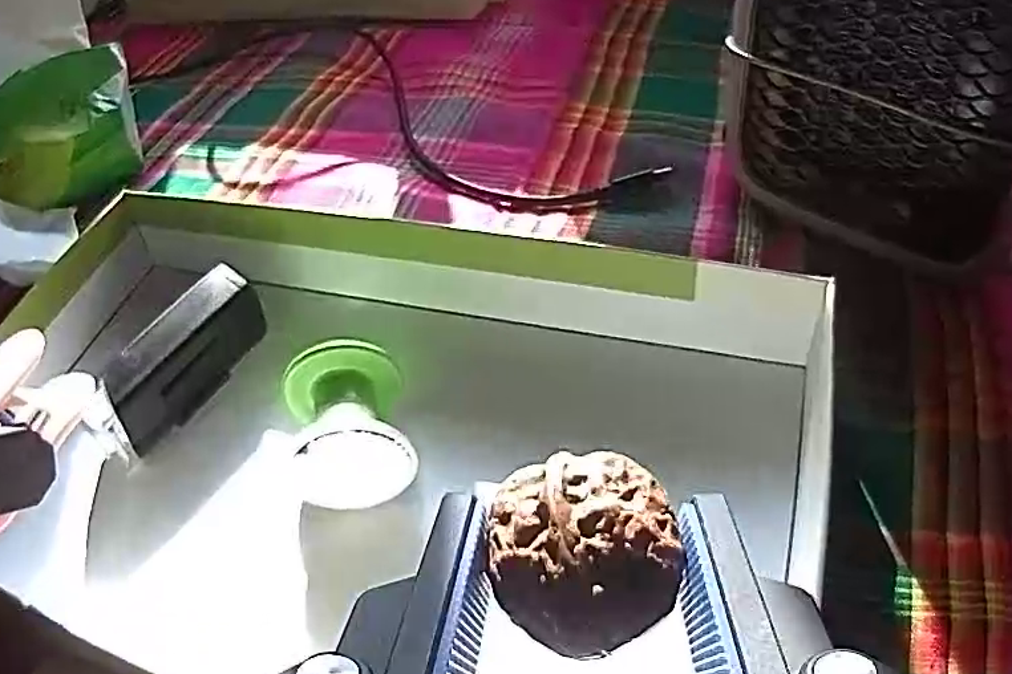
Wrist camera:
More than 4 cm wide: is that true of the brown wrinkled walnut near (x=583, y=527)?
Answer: No
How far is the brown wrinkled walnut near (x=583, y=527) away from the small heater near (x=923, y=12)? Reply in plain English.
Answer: The 3D distance between the brown wrinkled walnut near (x=583, y=527) and the small heater near (x=923, y=12) comes to 18.2 cm.
